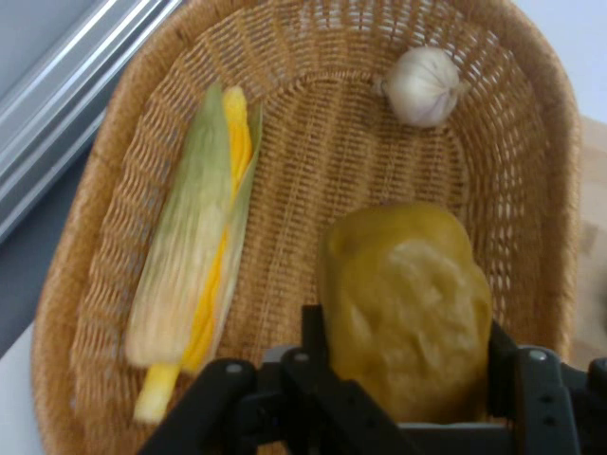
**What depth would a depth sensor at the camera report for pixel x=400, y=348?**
Looks like 14.0 centimetres.

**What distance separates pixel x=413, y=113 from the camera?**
It's 34.8 centimetres away.

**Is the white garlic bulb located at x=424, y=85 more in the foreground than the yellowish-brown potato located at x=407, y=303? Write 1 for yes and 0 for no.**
0

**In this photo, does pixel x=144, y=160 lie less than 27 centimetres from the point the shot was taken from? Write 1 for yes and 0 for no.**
0

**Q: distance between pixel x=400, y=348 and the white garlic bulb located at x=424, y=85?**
It comes to 23.5 centimetres.

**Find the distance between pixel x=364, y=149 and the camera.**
37.8 centimetres, roughly.

